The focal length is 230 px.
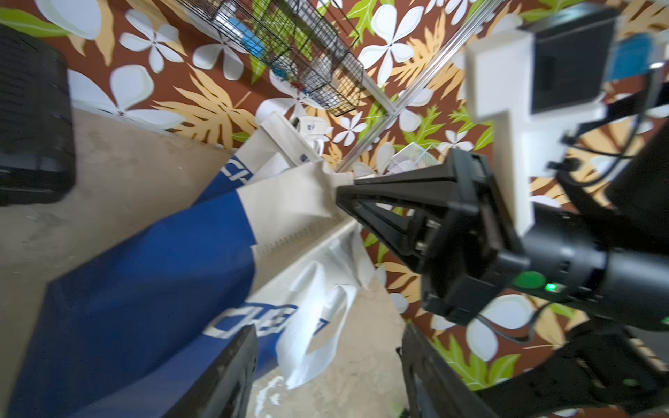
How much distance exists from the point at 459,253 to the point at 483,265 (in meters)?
0.016

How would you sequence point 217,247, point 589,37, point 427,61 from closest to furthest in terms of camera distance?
point 589,37 → point 217,247 → point 427,61

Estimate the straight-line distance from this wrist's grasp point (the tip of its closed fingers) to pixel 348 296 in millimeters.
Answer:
121

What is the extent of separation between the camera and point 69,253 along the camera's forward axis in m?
0.297

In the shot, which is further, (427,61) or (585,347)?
(427,61)

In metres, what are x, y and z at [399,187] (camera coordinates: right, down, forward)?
(0.045, -0.011, 0.155)

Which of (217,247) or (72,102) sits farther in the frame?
(72,102)

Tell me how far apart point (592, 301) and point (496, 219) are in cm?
7.4

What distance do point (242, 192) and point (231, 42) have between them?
474 millimetres

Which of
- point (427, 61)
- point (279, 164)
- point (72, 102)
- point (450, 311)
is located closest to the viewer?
point (450, 311)

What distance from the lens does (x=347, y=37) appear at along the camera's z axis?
2.044 ft

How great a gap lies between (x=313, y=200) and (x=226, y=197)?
0.234 feet

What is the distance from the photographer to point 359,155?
100.8cm

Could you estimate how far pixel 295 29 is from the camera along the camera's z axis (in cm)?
54.0

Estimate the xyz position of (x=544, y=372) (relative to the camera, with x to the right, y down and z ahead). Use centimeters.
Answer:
(31.7, 23.5, 35.0)

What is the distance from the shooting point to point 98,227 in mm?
336

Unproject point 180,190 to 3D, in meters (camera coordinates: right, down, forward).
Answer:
(-0.305, -0.027, 0.473)

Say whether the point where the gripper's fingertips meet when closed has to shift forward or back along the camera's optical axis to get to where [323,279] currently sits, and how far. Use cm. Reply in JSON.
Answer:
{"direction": "forward", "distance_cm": 9.5}

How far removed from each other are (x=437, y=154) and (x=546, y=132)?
2.486 ft

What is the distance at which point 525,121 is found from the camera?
0.330ft

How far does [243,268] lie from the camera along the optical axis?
188 mm

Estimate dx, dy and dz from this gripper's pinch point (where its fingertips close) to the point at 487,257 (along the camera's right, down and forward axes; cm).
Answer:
(7.9, -2.5, 2.3)

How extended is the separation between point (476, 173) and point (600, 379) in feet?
1.239

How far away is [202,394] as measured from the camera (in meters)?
0.062

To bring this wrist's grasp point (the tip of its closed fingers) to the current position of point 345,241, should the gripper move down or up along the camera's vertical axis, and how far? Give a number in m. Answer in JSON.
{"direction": "up", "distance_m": 0.022}

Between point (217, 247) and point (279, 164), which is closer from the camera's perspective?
point (217, 247)

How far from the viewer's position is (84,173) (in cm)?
36.7
